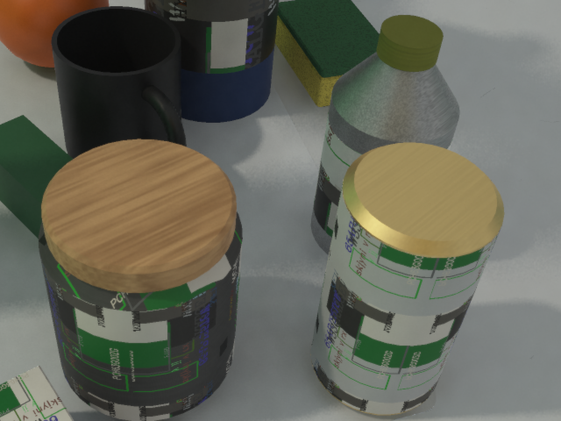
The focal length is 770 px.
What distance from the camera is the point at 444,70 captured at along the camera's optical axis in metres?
0.597

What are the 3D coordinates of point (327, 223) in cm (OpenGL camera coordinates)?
(2.6, -0.7, -43.5)

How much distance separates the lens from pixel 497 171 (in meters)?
0.516

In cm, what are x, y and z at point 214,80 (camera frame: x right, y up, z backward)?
(-4.3, 8.4, -50.1)

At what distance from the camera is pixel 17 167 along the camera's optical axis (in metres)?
0.425

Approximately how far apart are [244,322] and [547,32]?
15.82 inches

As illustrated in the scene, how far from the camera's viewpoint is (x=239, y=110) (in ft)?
1.726

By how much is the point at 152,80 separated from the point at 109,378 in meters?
0.179

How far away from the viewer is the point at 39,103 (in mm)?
524

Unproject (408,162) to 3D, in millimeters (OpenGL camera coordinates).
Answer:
(54, 20, -323)

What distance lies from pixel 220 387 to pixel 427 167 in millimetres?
149

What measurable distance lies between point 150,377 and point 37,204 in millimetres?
132

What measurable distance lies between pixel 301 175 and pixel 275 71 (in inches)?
4.58

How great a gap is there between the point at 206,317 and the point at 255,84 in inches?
9.37

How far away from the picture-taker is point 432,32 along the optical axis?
37.2 cm

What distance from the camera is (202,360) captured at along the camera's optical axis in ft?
1.117

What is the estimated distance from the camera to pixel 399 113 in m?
0.374

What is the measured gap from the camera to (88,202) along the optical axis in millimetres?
310
